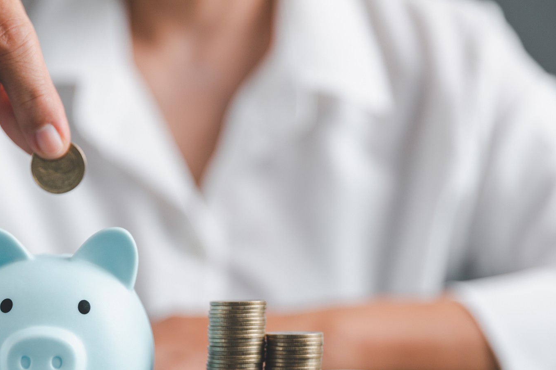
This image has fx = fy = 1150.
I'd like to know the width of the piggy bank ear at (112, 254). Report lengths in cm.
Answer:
2.2 cm.
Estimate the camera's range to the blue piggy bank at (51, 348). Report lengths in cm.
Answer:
42.2 cm.
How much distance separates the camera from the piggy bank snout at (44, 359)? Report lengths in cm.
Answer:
42.3 cm.
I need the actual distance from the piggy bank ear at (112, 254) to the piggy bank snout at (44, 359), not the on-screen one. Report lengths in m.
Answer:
0.055 m.
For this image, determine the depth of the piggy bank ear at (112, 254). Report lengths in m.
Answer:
0.453 m.
